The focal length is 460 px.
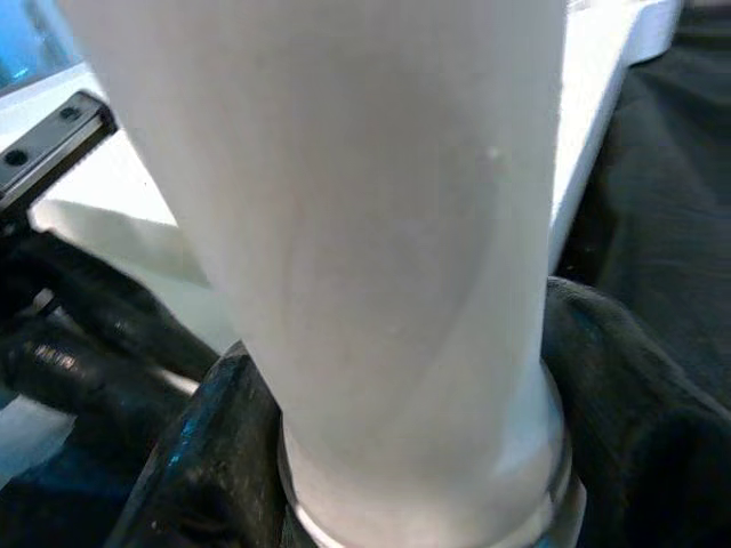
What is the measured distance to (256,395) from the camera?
0.065 metres

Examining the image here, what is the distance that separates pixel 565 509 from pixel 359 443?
0.031 metres

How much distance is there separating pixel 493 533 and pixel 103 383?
102 millimetres

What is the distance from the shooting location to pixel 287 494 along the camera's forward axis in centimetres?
6.6

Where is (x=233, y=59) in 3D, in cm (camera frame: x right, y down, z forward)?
(-1.3, -2.1, 4.6)

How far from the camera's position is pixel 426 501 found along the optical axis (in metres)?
0.060

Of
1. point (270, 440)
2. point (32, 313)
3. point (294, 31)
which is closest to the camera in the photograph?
point (294, 31)

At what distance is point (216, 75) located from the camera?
0.157ft

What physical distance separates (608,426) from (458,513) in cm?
2.2

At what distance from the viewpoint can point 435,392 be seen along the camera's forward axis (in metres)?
0.053

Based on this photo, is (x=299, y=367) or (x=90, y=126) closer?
(x=299, y=367)

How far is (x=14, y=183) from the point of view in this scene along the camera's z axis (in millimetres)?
132

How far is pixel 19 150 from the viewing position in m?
0.137

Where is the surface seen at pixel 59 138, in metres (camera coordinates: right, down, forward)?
(-0.094, -0.040, 0.140)

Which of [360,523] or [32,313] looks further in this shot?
[32,313]

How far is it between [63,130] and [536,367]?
152mm

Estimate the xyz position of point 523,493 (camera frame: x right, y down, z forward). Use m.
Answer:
(0.021, 0.030, 0.062)

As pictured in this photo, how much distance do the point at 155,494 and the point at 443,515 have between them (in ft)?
0.120

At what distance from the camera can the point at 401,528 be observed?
6.2cm

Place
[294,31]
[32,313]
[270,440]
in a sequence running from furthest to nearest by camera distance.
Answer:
[32,313] → [270,440] → [294,31]

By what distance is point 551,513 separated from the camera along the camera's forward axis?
6.3 centimetres

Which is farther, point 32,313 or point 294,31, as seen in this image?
point 32,313
